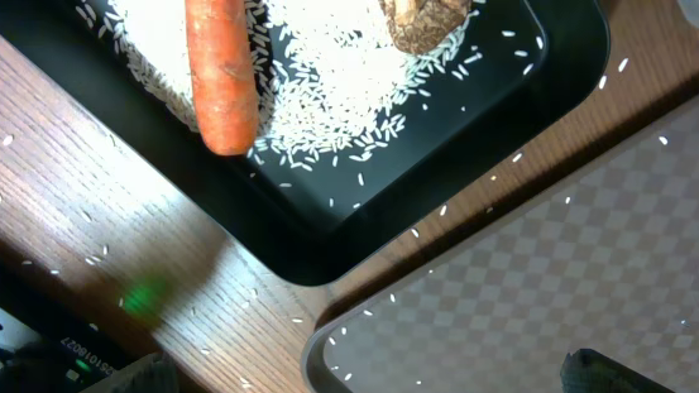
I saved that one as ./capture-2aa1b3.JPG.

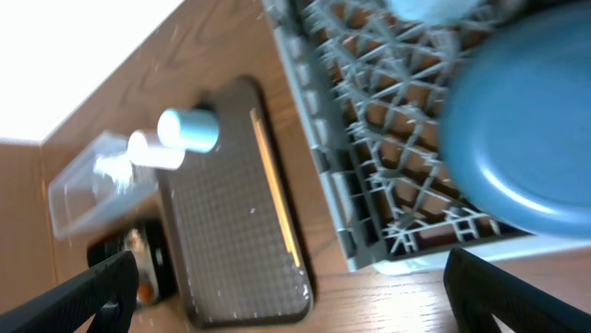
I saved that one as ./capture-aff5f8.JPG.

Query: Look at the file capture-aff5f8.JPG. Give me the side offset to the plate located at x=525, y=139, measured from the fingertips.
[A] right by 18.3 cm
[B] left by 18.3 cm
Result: A
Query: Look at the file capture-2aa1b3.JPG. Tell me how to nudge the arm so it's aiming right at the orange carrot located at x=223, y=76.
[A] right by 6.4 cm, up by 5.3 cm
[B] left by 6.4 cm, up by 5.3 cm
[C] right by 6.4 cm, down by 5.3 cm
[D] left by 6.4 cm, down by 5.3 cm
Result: B
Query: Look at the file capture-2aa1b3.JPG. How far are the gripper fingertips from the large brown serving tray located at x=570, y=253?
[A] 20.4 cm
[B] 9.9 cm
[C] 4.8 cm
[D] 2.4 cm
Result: A
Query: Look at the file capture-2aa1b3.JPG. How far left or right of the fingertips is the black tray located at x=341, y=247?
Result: left by 1.6 cm
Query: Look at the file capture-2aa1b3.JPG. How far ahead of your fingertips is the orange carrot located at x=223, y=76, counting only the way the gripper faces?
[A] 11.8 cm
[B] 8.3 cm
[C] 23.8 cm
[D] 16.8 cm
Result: A
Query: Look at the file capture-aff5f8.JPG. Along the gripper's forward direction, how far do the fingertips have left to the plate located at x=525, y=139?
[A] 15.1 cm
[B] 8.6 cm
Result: A
